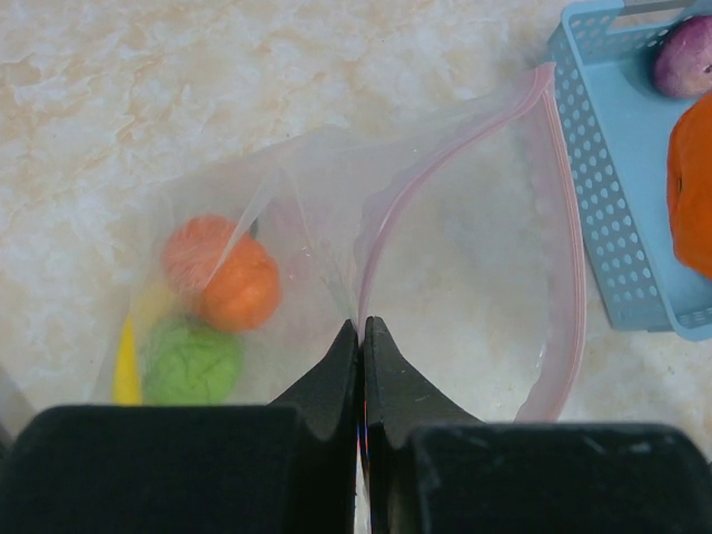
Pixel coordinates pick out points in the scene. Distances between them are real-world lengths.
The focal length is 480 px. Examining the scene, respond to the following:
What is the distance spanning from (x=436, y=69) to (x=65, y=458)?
1.627 ft

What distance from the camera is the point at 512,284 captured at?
17.21 inches

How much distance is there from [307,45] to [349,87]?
0.058 meters

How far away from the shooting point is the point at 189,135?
1.404 ft

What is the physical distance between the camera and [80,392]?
37.6 cm

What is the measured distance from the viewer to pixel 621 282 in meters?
0.407

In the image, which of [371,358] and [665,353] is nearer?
[371,358]

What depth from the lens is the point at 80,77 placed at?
426 millimetres

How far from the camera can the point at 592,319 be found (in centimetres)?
43.9

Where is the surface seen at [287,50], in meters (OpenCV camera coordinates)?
(-0.065, -0.205, 0.456)

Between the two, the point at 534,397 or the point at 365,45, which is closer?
the point at 534,397

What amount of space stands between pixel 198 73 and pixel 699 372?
54.2 cm

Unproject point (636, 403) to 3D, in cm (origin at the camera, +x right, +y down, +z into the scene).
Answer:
(25.5, 12.4, 42.8)

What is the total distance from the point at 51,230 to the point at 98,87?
0.441 ft

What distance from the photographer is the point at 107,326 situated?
388mm

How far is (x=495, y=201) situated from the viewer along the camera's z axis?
0.451 metres

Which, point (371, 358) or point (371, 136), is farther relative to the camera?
point (371, 136)
